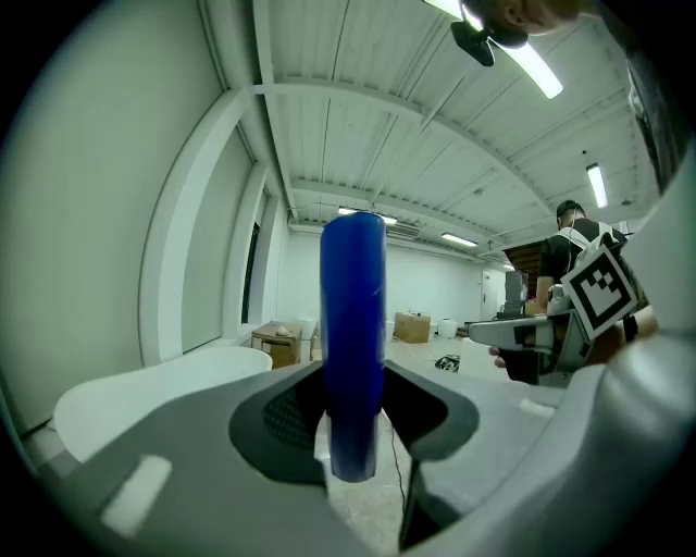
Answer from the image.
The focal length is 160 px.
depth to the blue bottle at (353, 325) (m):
0.08
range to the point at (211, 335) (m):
1.26
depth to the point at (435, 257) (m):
4.57
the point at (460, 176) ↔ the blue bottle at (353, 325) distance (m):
2.92
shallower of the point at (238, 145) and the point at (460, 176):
point at (238, 145)
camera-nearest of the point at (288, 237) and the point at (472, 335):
point at (472, 335)
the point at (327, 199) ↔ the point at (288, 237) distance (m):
1.33
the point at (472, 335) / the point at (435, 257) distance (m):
5.08
